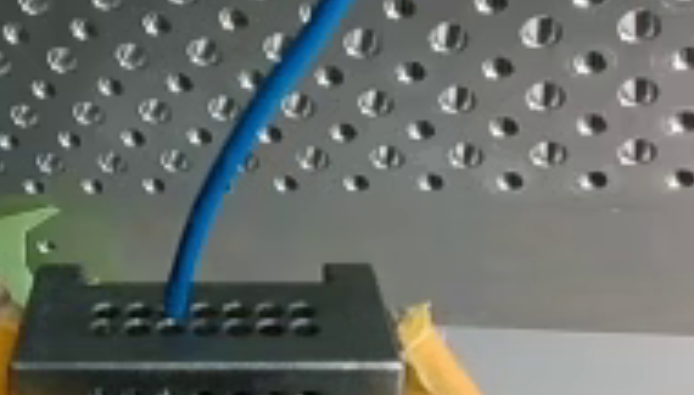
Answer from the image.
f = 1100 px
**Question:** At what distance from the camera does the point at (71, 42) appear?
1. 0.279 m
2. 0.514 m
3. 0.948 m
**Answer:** 1. 0.279 m

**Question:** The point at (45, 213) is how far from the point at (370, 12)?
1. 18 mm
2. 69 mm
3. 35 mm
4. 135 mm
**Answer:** 4. 135 mm

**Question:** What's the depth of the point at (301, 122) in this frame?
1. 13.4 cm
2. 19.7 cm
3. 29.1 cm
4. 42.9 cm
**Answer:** 3. 29.1 cm

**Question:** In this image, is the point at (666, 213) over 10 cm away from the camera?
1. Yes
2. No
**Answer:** 1. Yes

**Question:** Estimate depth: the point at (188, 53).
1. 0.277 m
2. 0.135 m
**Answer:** 1. 0.277 m

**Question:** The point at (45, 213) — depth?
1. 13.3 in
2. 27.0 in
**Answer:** 1. 13.3 in

